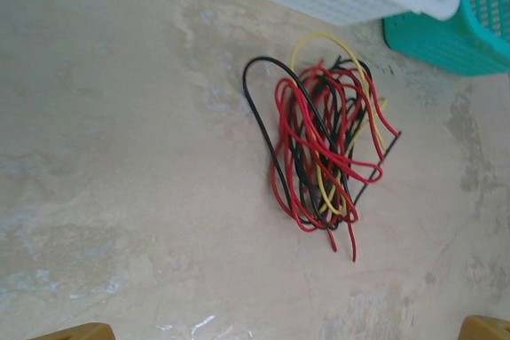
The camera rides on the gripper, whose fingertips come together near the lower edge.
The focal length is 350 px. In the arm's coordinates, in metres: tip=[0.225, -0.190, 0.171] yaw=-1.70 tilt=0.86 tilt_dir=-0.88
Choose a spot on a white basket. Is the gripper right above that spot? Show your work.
White basket: pixel (351, 12)
Going straight down, the gripper lands at: (128, 288)
Gap right in the image ≈ 0.162 m
Gap up in the image ≈ 0.234 m
Image right, in the arm's axes = (cos(yaw), sin(yaw)) = (cos(-1.70), sin(-1.70)) = (-0.129, -0.992)
Image up, in the arm's axes = (-sin(yaw), cos(yaw)) = (0.992, -0.129)
Move = gap right × image right + gap up × image up = 0.162 × (-0.129, -0.992) + 0.234 × (0.992, -0.129) = (0.211, -0.191) m
Target = tip + move = (0.225, -0.190) + (0.211, -0.191) = (0.436, -0.381) m
Distance to move = √(0.211² + (-0.191)²) = 0.285 m
Lined up (within 0.02 m)? 0.285 ≥ 0.02, so no
